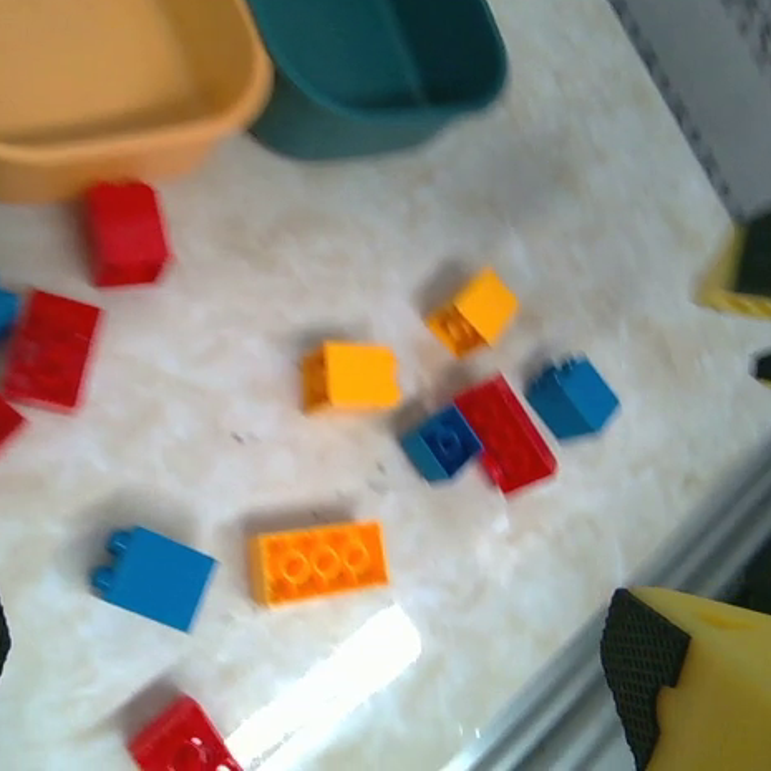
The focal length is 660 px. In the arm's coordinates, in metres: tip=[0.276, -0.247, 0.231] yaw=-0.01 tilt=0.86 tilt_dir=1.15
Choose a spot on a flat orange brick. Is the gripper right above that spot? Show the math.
Flat orange brick: pixel (319, 561)
Going straight down, the gripper lands at: (98, 597)
Offset right in the picture: about 0.101 m
Offset up in the picture: about 0.017 m
Picture right, in the arm's axes = (cos(yaw), sin(yaw)) = (cos(-0.01), sin(-0.01)) = (1.000, -0.010)
Picture up, in the arm's axes = (-sin(yaw), cos(yaw)) = (0.010, 1.000)
Move = offset right * picture right + offset up * picture up = 0.101 * (1.000, -0.010) + 0.017 * (0.010, 1.000) = (0.101, 0.016) m
Target = tip + move = (0.276, -0.247) + (0.101, 0.016) = (0.377, -0.231) m
Distance to move = sqrt(0.101^2 + 0.016^2) = 0.102 m
Lined up (within 0.02 m)? 0.102 >= 0.02, so no
